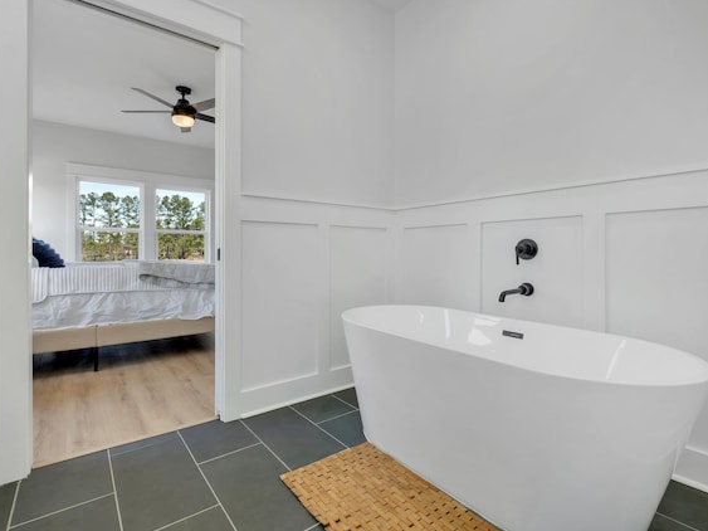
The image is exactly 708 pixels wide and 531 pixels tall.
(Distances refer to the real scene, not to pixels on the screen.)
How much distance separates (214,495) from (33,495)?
27.1 inches

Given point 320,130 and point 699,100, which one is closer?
point 699,100

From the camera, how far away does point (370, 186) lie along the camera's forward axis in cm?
266

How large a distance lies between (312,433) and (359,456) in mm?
320

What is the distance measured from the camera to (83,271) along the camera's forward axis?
108 inches

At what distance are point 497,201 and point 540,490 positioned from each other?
4.98ft

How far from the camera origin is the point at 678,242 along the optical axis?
1.55 meters

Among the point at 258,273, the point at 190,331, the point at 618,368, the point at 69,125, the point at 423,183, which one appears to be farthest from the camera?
the point at 69,125

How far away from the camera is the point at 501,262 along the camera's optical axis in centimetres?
215

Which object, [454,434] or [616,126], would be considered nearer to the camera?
[454,434]

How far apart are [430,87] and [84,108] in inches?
158

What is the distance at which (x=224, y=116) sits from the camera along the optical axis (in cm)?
194

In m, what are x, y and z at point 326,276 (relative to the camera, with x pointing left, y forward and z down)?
(0.19, 2.39, 0.07)

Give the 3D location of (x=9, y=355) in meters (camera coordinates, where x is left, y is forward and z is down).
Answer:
(1.37, 1.39, 0.36)

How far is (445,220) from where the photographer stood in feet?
8.01

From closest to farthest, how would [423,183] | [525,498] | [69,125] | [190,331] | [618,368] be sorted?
[525,498]
[618,368]
[423,183]
[190,331]
[69,125]

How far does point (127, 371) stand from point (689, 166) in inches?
142

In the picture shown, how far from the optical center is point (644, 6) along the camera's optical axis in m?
1.62

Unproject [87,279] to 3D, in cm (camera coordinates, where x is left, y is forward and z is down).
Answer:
(209, 275, 11)

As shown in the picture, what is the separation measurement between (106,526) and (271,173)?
1.75 metres

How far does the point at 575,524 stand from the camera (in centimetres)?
107

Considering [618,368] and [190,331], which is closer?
[618,368]

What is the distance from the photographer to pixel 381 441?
1.65 metres
